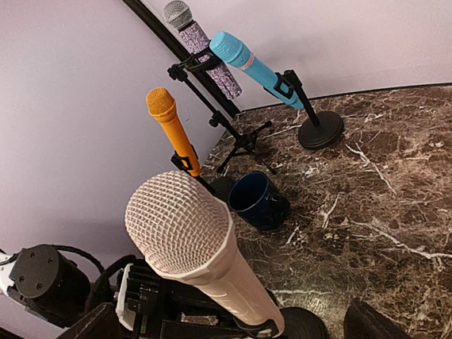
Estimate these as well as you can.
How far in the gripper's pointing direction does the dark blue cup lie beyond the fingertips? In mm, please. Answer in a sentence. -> The gripper's remaining advance to be level with the dark blue cup is 333 millimetres.
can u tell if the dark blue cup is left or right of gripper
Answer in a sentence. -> In the photo, the dark blue cup is found to the right of the gripper.
